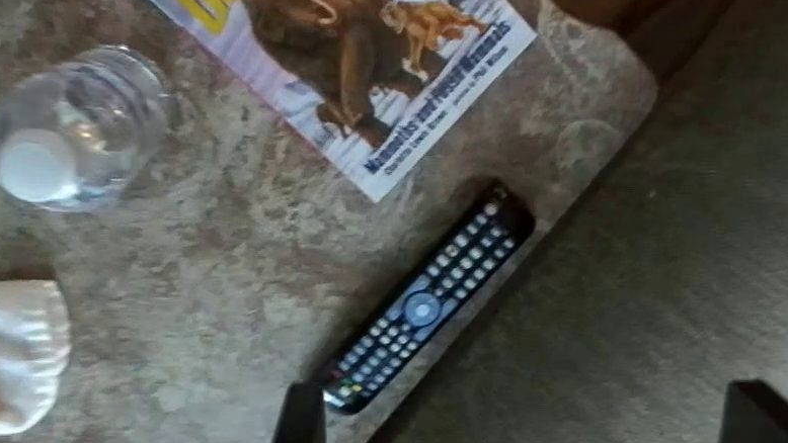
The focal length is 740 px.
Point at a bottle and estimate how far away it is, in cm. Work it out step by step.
Location: (80, 120)
Edge pixels: (53, 68), (112, 203)
Size in pixels = √((112 - 53)² + (203 - 68)²) = 147 px
True size ≈ 6.6 cm
Depth = focal length × true size / size in pixels = 740 × 6.6 / 147 = 33.2 cm
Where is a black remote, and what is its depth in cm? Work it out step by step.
Location: (489, 234)
Edge pixels: (402, 282), (445, 321)
Size in pixels = √((445 - 402)² + (321 - 282)²) = 58 px
True size ≈ 4.4 cm
Depth = focal length × true size / size in pixels = 740 × 4.4 / 58 = 56.1 cm
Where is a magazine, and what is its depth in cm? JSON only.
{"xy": [368, 31], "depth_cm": 48.0}
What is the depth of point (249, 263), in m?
0.54
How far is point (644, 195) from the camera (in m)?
0.49
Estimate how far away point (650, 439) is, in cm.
46.6
